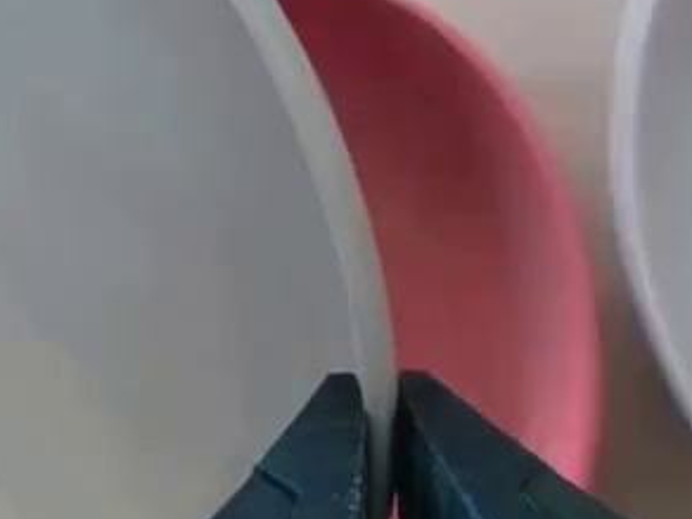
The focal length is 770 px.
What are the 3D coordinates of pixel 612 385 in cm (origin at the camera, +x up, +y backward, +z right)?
(-2.8, -17.2, 5.9)

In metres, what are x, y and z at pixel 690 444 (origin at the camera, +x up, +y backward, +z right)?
(-0.039, -0.163, 0.072)

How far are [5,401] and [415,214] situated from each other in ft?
0.365

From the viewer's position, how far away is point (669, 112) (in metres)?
0.151

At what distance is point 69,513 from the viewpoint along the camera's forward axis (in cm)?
16.6

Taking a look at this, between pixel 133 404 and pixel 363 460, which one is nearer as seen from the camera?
pixel 363 460

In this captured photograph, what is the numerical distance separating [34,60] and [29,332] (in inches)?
2.33

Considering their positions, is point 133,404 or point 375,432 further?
point 133,404

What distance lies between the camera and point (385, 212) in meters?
0.209

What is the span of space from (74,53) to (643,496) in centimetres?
14.7

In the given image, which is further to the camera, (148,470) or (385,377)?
(148,470)

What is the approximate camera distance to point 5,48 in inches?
5.85

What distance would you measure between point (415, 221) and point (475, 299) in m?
0.027

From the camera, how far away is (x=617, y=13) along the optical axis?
18.2cm

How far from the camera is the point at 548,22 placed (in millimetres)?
190

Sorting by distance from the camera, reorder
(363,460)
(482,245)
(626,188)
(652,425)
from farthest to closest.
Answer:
(482,245) → (652,425) → (626,188) → (363,460)

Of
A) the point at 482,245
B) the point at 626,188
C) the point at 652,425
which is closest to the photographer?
the point at 626,188

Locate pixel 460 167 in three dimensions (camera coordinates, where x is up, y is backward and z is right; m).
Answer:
(0.023, -0.196, 0.029)

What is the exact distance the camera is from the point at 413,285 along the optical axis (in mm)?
202

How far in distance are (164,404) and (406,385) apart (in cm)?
6.8

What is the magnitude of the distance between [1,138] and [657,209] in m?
0.132

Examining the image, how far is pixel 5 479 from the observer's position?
0.573ft

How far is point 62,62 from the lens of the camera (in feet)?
0.464
